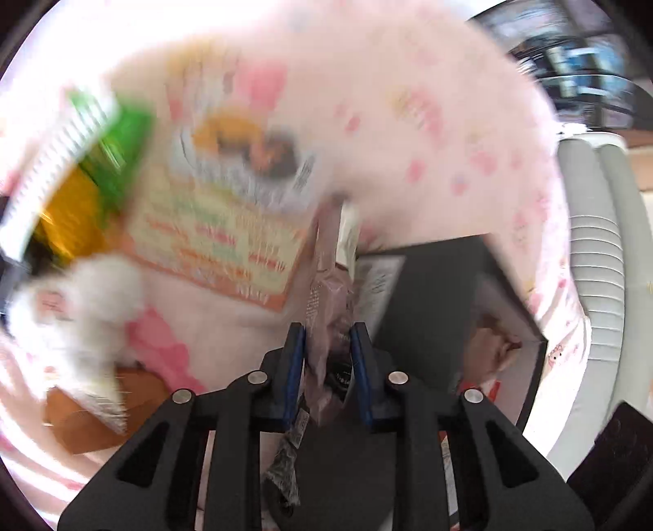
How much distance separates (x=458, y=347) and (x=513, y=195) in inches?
17.41

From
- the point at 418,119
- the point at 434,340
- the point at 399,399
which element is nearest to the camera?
the point at 399,399

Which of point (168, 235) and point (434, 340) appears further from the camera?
point (168, 235)

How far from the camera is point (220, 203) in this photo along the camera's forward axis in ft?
0.443

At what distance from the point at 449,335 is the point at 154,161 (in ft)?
0.582

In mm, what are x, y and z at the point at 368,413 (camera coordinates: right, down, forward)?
(13, 44, 66)

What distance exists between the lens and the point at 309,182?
0.161 meters

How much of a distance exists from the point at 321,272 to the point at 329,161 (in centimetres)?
8.9

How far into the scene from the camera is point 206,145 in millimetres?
128

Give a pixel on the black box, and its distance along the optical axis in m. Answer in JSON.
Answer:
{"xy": [433, 302], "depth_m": 0.103}

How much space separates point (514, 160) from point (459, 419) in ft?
1.837

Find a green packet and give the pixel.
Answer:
[119, 142]

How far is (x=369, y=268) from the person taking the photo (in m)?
0.147

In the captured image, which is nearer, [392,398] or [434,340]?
[392,398]

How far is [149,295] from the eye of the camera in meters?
0.112

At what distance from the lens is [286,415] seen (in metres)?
0.064

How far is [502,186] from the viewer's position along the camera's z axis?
332 millimetres

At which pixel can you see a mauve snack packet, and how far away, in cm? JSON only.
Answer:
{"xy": [328, 286], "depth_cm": 11.6}

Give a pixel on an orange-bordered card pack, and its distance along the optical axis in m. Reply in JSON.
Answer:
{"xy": [219, 229], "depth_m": 0.134}

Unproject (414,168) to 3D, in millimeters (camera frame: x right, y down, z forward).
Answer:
(86, -94, 214)

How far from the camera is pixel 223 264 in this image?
0.135 metres
